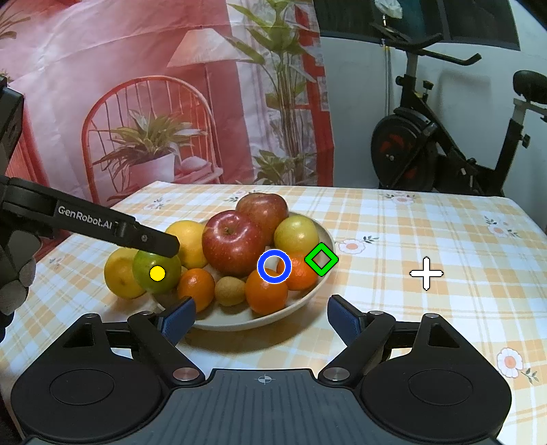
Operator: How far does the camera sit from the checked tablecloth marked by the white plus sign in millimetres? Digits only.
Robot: 221
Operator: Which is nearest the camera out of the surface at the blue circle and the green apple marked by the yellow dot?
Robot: green apple marked by the yellow dot
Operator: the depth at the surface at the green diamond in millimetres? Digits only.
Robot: 252
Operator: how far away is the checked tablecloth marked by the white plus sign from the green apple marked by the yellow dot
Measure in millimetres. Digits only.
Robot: 258
